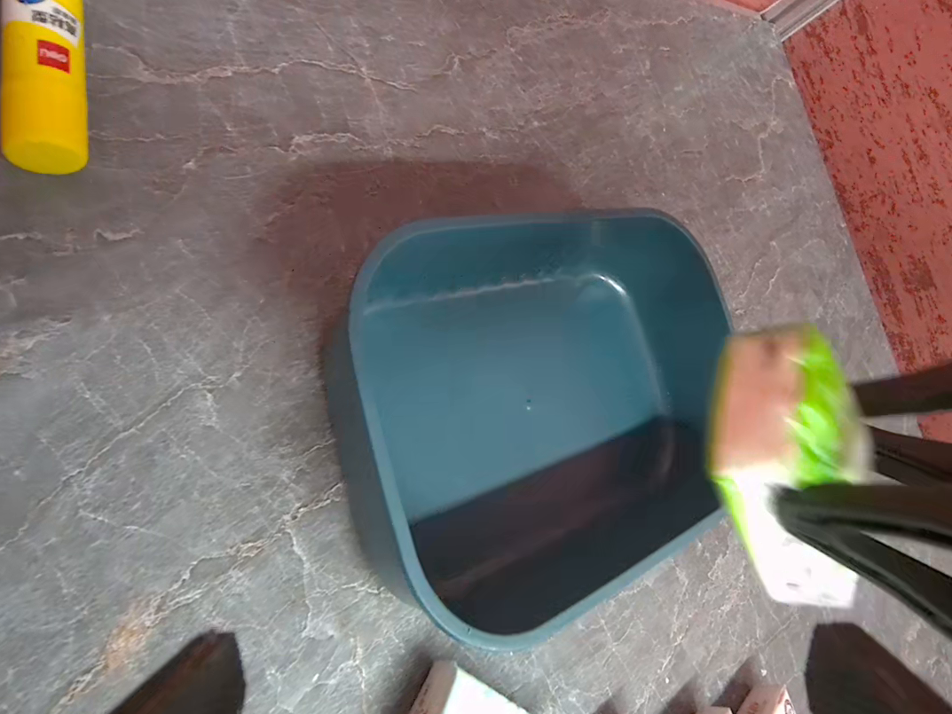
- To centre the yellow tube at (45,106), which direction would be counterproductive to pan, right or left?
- right
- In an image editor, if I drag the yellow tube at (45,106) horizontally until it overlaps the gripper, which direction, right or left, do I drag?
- right
